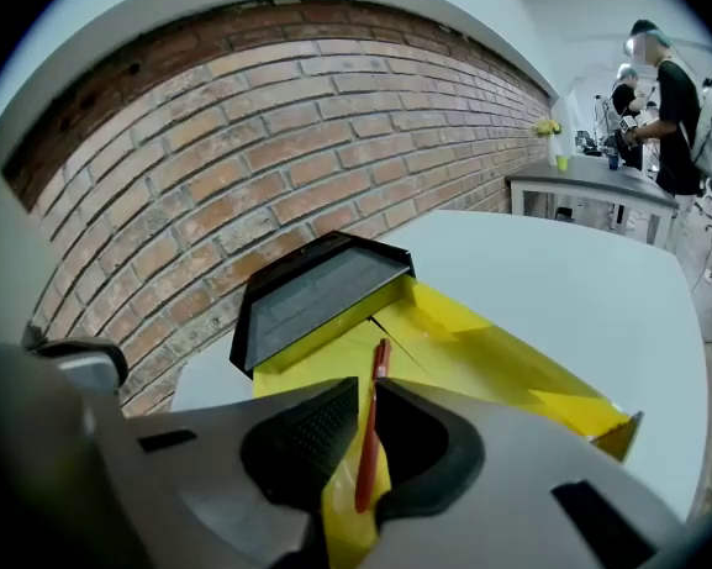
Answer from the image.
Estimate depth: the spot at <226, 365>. 275 mm
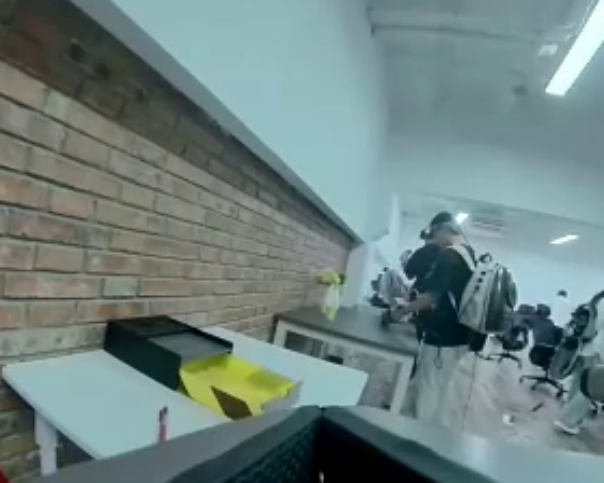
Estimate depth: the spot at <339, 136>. 1845 mm
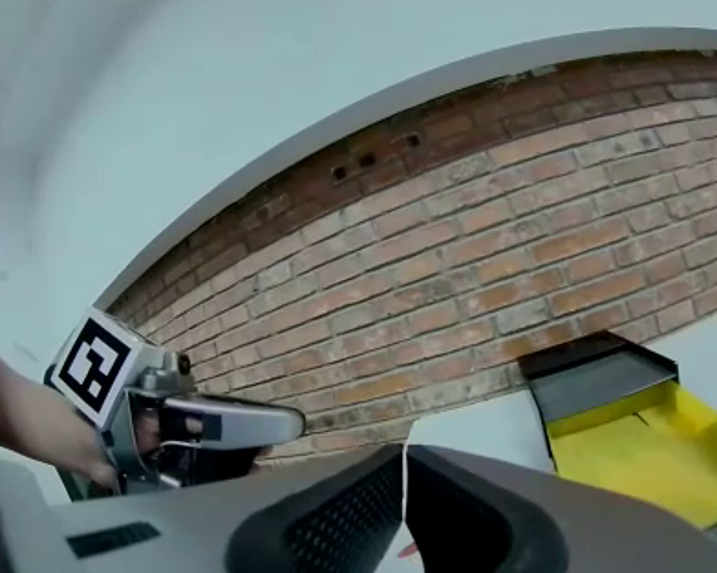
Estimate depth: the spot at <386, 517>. 87 mm
